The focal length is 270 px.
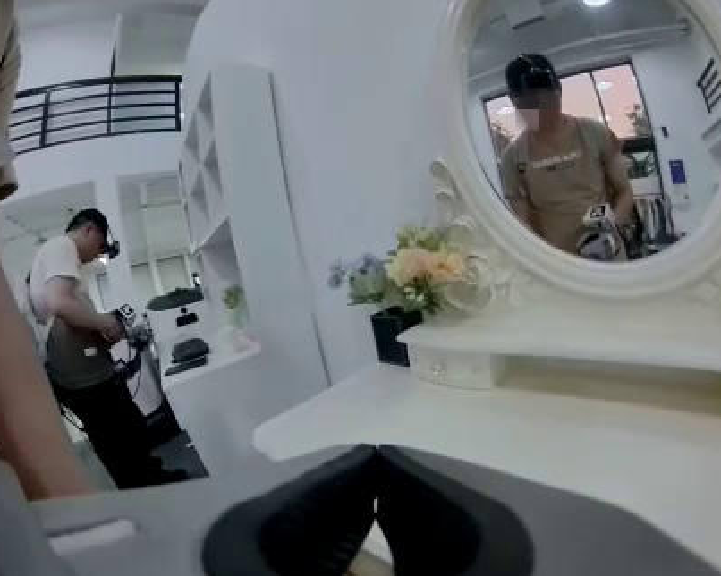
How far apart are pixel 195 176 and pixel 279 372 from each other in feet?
3.803

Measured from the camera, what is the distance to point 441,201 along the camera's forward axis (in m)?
0.529

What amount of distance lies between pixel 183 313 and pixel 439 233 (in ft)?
6.875

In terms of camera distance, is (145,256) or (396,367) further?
(145,256)

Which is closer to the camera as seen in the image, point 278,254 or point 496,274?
point 496,274

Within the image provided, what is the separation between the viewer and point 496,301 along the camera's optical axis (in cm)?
48.8

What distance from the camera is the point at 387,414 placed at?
429 millimetres

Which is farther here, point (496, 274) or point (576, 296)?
point (496, 274)

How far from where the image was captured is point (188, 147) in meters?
1.390

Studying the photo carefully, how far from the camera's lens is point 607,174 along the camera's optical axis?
0.341 meters

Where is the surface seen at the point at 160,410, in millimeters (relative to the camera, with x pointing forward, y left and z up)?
(1828, 1666, -973)

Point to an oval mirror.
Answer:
[602,104]

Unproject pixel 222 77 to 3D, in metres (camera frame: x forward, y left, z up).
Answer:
(0.885, 0.551, 0.841)

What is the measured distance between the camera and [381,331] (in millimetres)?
618

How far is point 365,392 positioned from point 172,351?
116.8 cm

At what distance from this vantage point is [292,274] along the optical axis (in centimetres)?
107.1

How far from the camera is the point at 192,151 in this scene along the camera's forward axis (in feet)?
4.565

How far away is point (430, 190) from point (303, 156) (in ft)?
1.903
